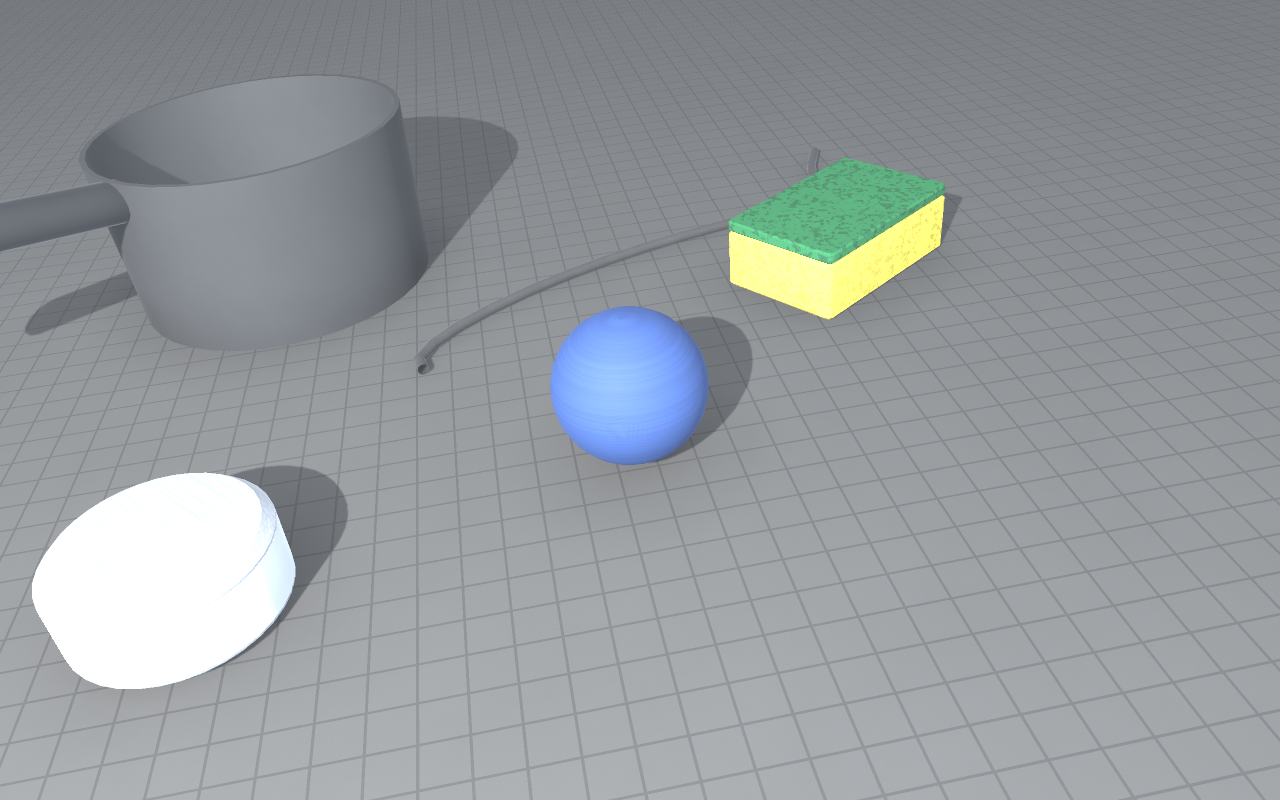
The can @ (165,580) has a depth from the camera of 356 mm.
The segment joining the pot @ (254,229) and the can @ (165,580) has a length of 217 mm.
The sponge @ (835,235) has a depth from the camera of 522 mm.
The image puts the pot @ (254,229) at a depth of 513 mm.
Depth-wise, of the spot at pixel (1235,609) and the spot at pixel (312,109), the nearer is the spot at pixel (1235,609).
